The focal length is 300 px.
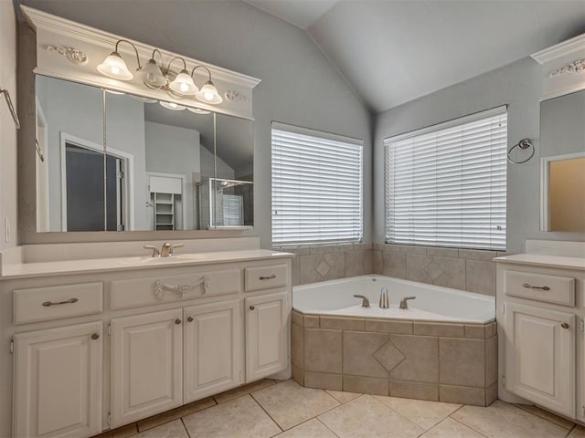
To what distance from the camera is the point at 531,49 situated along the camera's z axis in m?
2.22

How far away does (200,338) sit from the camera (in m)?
1.80

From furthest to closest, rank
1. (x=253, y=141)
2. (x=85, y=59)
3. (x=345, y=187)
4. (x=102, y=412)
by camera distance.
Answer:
(x=345, y=187)
(x=253, y=141)
(x=85, y=59)
(x=102, y=412)

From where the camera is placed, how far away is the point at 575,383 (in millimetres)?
1619

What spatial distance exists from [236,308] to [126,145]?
1.31 metres

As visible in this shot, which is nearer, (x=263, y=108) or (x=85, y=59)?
(x=85, y=59)

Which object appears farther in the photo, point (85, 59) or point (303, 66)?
point (303, 66)

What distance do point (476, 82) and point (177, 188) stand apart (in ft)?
8.50

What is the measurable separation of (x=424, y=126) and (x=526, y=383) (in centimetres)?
220

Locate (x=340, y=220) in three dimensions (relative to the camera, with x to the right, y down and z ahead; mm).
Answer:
(506, 14, 3215)

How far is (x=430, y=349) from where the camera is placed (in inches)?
76.2

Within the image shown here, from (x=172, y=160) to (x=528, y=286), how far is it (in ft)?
8.06

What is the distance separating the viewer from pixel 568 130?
2094mm

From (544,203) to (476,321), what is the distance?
104 centimetres

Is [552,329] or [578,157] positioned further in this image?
[578,157]

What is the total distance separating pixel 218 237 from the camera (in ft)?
7.86

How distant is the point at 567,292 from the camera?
1.65 m

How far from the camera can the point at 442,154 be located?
2848mm

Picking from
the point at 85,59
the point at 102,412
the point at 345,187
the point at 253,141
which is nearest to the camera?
the point at 102,412

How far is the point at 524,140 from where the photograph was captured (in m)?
2.30

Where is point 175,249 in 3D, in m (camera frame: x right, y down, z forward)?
(-0.86, 0.23, 2.24)

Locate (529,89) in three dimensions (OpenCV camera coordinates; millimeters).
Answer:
(1769, -965, 2273)

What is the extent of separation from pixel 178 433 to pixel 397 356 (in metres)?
1.36
